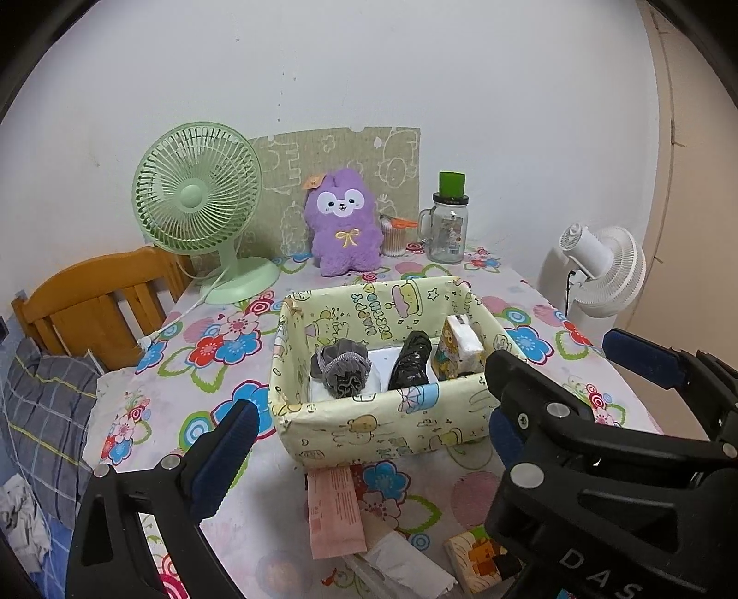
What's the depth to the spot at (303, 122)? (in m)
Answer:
0.470
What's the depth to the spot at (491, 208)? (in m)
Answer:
0.654
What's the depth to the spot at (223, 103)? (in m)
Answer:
0.397
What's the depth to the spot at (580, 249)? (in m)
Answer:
0.578
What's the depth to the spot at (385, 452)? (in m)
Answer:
0.220
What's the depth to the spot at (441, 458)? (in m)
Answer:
0.238
